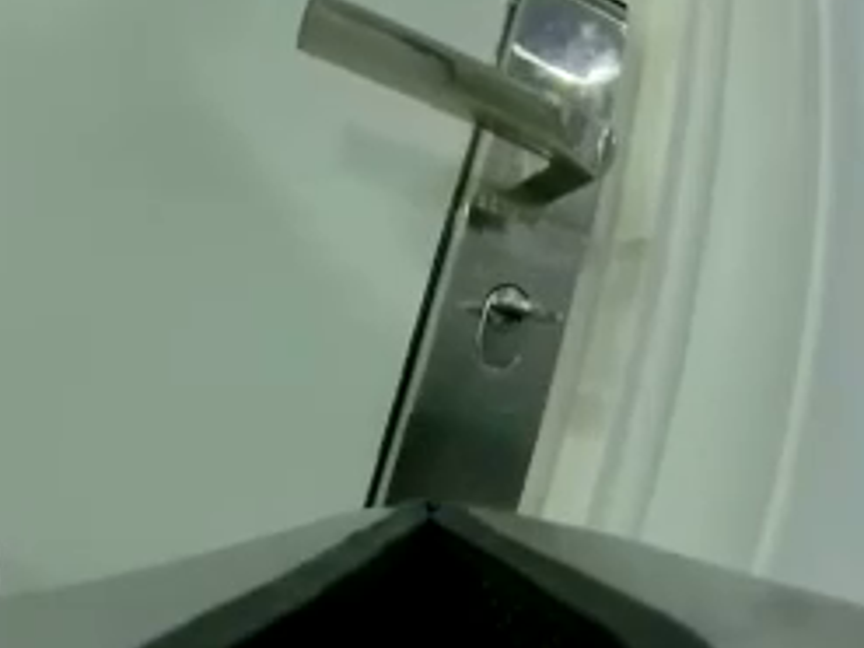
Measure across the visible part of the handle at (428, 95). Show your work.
Real size ≈ 12.6 cm
Endpoints: (297, 29), (591, 177)
Size in pixels = √((591 − 297)² + (177 − 29)²) = 329 px
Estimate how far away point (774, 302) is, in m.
0.24
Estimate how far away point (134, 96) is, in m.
0.22
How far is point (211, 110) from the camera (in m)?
0.23
